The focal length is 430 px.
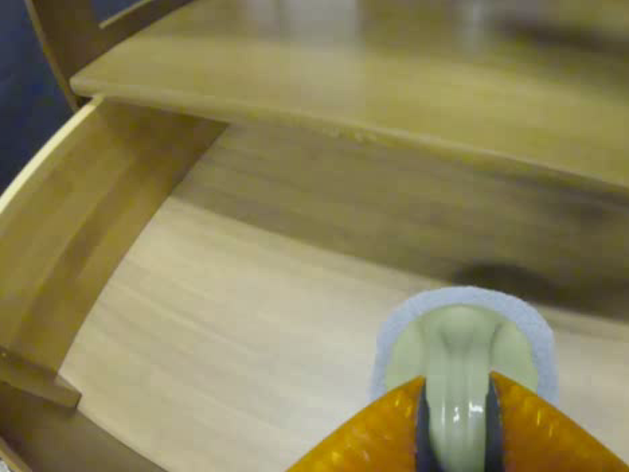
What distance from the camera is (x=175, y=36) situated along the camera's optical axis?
22.9cm

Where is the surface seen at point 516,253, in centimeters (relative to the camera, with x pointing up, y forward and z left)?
(-1.2, 22.1, -11.1)

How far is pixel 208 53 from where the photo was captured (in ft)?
0.657

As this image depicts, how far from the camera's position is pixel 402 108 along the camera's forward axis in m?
0.140

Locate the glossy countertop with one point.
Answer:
[532, 81]

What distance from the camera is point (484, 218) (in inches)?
9.46

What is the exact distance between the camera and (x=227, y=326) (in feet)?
0.771

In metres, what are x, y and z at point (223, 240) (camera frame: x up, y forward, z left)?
(-0.003, 0.274, 0.059)

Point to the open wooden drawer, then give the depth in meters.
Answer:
(223,309), 0.242 meters

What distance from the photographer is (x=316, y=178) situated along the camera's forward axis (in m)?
0.290

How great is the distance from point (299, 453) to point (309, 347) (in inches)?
2.51

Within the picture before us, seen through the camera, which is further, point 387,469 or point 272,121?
point 272,121

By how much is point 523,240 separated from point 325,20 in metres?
0.179

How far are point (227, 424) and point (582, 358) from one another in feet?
0.600

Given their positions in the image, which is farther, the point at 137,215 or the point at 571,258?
the point at 137,215

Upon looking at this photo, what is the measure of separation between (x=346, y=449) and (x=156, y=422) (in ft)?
0.513

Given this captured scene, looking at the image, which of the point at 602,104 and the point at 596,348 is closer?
the point at 602,104

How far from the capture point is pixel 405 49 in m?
0.169

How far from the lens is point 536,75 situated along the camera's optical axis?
0.142 metres
